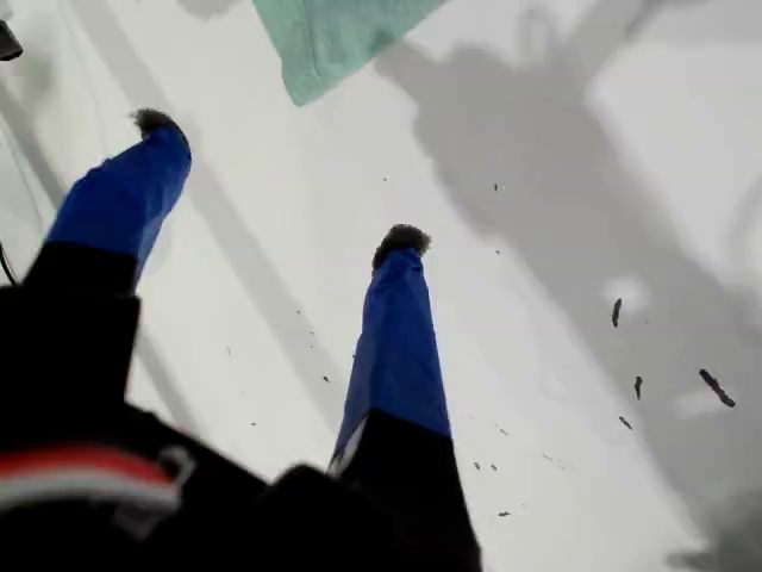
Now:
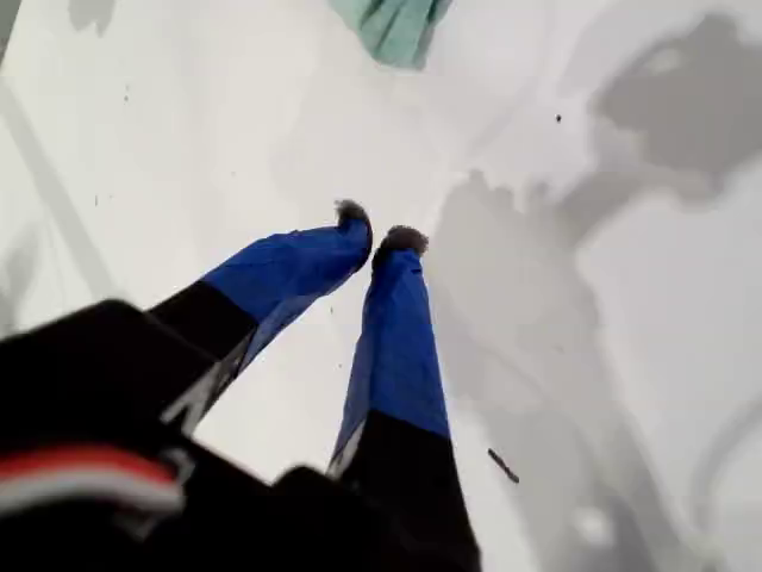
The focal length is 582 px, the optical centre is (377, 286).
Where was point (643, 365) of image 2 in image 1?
out of view
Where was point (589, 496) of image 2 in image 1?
out of view
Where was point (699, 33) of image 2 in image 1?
out of view
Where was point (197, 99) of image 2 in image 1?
out of view
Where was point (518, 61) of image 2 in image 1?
out of view
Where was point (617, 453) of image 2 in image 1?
out of view
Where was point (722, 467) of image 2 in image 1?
out of view
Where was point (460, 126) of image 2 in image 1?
out of view
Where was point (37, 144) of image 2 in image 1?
out of view
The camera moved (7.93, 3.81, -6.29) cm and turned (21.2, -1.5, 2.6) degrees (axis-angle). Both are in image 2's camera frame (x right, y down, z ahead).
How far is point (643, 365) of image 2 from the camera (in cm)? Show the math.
Same point in image 1: out of view, so can't triangulate
Depth by eye ≈ 20.0 cm
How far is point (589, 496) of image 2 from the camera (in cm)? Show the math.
Same point in image 1: out of view, so can't triangulate
Depth by eye ≈ 21.7 cm
